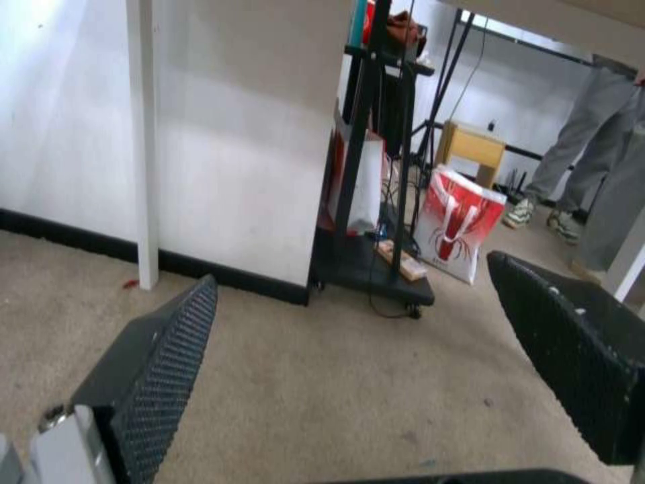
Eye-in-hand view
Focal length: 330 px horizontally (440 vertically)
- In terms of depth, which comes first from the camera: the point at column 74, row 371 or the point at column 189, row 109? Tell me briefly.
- The point at column 74, row 371, it seems.
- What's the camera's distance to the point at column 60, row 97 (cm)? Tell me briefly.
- Roughly 81.0 centimeters from the viewpoint.
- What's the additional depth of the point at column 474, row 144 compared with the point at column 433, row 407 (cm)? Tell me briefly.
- Around 126.9 centimeters deeper.
